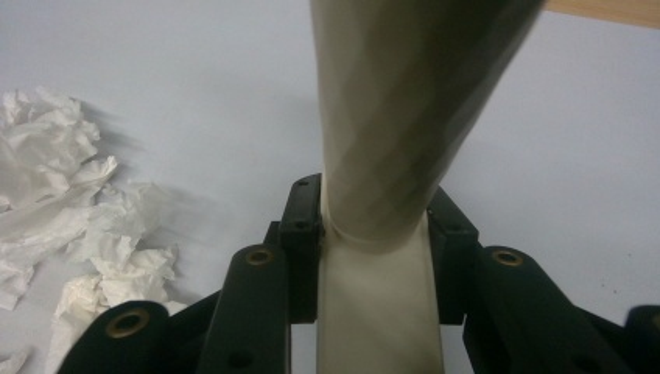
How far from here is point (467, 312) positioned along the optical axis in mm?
75

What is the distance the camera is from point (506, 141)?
0.201 metres

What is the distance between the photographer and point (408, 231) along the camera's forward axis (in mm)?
78

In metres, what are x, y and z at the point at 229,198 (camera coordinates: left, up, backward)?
(0.055, -0.007, -0.186)

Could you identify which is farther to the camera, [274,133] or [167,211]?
[274,133]

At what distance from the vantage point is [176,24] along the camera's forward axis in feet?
0.847

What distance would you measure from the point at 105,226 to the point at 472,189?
17.9 cm

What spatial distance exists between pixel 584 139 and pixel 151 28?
1.008 ft

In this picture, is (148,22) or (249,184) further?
(148,22)

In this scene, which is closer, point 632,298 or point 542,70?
point 632,298

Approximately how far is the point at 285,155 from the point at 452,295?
138mm

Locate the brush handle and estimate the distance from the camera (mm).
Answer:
[397,109], 45 mm

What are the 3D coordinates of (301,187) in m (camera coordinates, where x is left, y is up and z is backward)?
(0.009, 0.000, -0.104)

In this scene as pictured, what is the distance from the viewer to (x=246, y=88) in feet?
0.738

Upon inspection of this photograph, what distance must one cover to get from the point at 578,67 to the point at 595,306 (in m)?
0.163

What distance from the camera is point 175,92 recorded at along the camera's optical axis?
22.4 centimetres

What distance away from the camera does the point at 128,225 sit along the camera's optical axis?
0.468 feet

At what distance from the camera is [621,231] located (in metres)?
0.172
